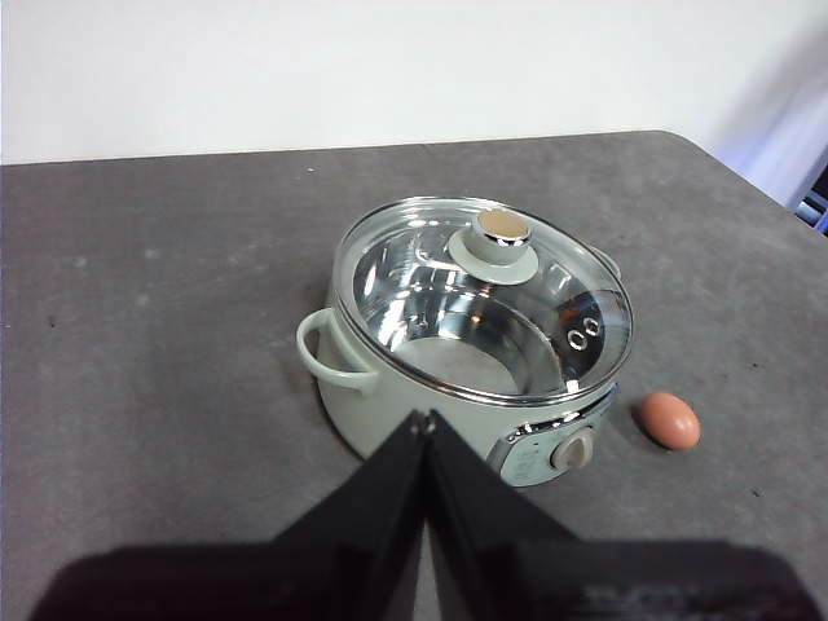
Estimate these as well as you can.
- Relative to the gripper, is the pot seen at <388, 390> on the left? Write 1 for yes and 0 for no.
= 1
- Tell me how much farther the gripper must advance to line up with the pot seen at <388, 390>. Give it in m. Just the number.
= 0.234
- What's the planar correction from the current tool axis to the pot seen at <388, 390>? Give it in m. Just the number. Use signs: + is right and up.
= -0.023, -0.115
